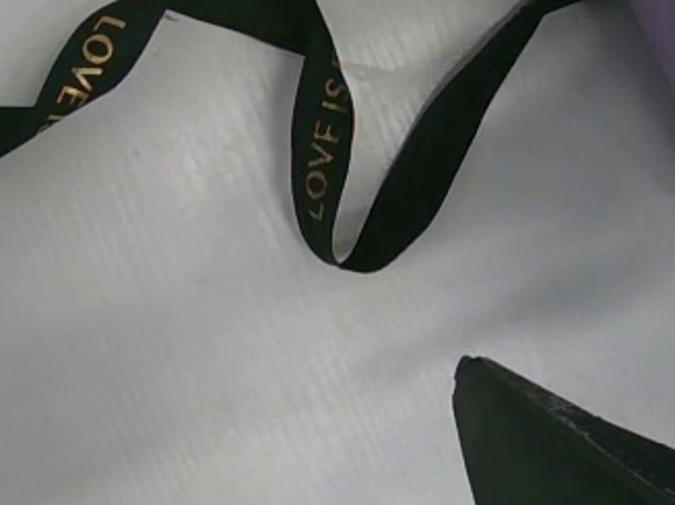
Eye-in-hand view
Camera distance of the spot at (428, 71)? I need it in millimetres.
It's roughly 316 millimetres from the lens.
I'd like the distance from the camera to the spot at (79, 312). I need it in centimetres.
About 29.5 centimetres from the camera.
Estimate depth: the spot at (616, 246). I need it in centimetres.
About 34.1 centimetres from the camera.
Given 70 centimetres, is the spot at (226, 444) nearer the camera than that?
yes
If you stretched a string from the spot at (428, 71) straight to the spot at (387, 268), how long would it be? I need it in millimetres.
approx 76 millimetres
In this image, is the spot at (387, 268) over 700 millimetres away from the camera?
no
